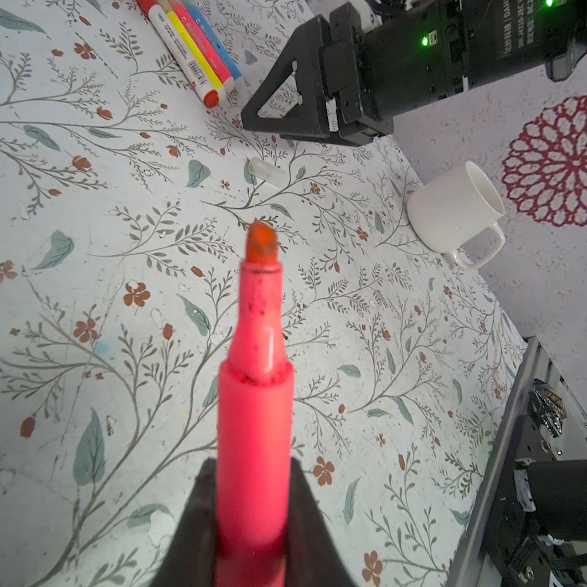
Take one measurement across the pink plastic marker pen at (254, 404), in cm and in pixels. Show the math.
True size ≈ 1.4 cm
Endpoints: (218, 404), (292, 405)
Size in pixels = √((292 - 218)² + (405 - 404)²) = 74 px
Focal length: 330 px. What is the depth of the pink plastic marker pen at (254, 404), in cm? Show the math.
Depth = focal length · true size / size in pixels = 330 · 1.4 / 74 = 6.2 cm
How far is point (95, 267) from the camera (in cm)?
20.3
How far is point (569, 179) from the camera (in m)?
0.489
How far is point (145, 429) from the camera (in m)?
0.181
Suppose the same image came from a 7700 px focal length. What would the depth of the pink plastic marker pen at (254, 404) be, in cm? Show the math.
Depth = focal length · true size / size in pixels = 7700 · 1.4 / 74 = 145.7 cm
